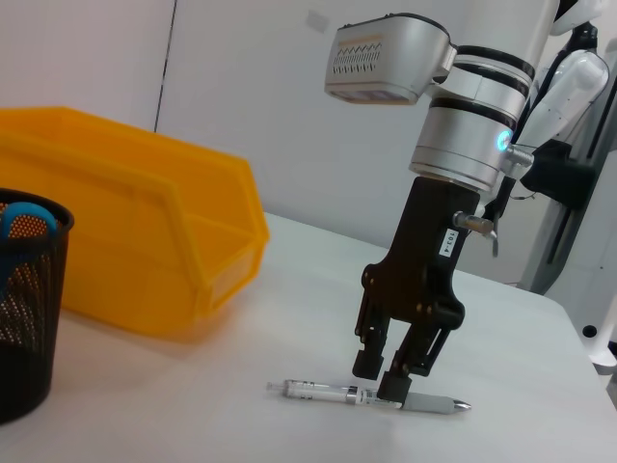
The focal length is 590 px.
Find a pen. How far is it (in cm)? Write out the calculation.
Location: (371, 395)
Opposite edges: (266, 386), (470, 408)
Span in the image = √((470 - 266)² + (408 - 386)²) = 205 px
Actual span ≈ 14.8 cm
Distance = focal length · actual span / span in the image = 590 · 14.8 / 205 = 42.6 cm
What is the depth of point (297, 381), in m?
0.398
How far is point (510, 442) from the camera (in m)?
0.406
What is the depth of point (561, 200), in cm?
188.8
